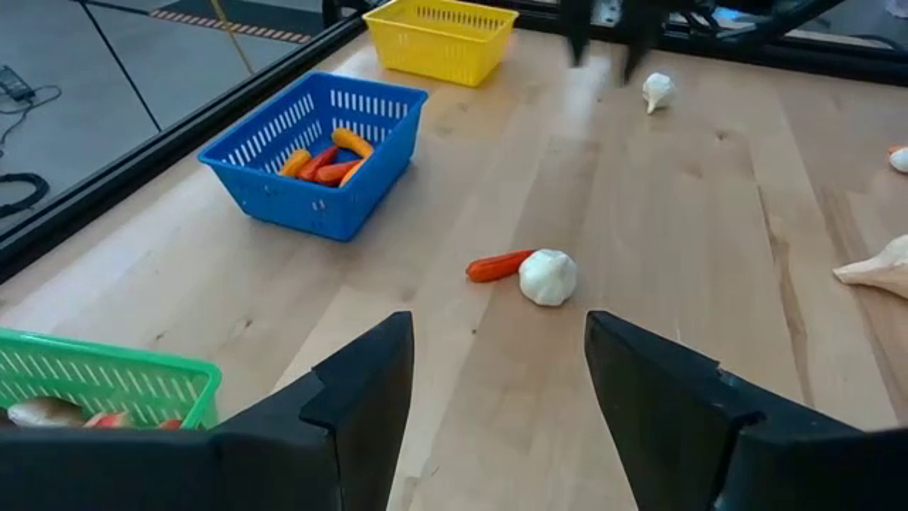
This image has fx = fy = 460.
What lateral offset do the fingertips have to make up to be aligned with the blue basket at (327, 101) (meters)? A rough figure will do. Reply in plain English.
The lateral shift required before the jaws line up with the blue basket is 0.13 m to the left.

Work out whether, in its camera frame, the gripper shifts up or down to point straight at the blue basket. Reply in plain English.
For pointing at the blue basket, the required shift in the wrist image is up.

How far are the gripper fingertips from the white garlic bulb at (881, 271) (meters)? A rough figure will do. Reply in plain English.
Distance from the claw tips to the white garlic bulb at (881, 271) is estimated at 0.34 m.

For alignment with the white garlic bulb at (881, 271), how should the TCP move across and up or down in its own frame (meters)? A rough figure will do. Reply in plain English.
To center the white garlic bulb at (881, 271) on the tool axis, the gripper moves 0.27 m to the right and 0.06 m down.

